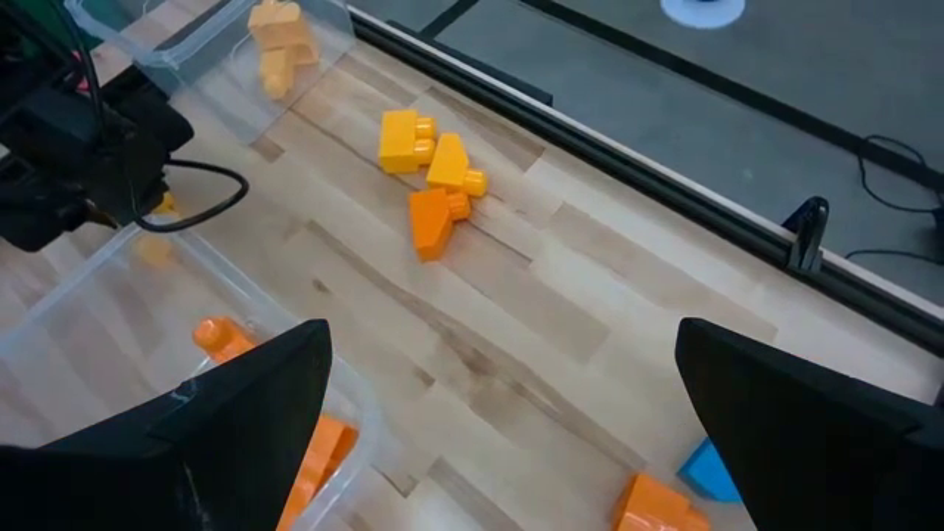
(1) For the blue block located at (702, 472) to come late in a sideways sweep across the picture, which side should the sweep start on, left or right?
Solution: Left.
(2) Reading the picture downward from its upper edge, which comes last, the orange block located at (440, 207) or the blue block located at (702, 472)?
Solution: The blue block.
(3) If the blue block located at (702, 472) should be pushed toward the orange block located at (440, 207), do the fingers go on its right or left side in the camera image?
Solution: Right.
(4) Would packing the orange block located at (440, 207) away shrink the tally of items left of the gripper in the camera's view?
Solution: Yes.
